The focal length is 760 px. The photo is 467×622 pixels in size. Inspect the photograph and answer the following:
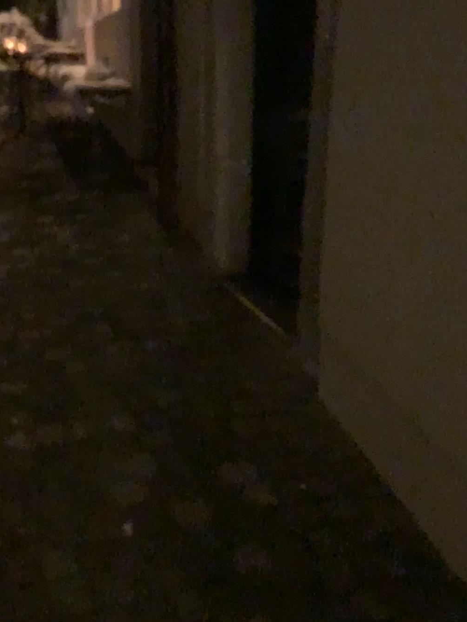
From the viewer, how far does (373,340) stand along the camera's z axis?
6.97ft

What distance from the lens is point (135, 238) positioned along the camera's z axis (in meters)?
4.07

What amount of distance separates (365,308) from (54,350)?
4.12ft

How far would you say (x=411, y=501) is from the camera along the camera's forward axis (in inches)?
78.4

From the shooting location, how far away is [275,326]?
3.03 metres

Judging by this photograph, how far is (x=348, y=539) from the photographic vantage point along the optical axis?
1923 mm

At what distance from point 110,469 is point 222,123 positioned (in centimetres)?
185

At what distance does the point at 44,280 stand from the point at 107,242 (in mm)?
607

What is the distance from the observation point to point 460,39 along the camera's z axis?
1.62 meters

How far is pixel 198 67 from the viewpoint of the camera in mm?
3718

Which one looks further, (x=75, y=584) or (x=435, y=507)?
(x=435, y=507)

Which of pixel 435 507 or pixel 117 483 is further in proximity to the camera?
pixel 117 483

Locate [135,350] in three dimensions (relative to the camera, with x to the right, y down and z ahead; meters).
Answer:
(-0.37, 0.15, 2.85)

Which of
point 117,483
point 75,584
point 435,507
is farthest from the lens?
point 117,483

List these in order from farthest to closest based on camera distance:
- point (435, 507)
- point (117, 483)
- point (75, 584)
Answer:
point (117, 483) → point (435, 507) → point (75, 584)

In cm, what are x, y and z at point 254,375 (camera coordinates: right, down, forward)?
(7, 23, 269)

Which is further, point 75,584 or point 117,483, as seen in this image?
point 117,483

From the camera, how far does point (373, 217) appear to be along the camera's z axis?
207 cm

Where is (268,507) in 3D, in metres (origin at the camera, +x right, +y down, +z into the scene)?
(0.09, 0.52, 2.02)

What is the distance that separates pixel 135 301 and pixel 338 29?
5.04ft

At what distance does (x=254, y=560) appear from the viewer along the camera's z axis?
184 cm

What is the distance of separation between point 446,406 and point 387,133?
711 mm

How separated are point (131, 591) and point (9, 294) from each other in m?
1.88
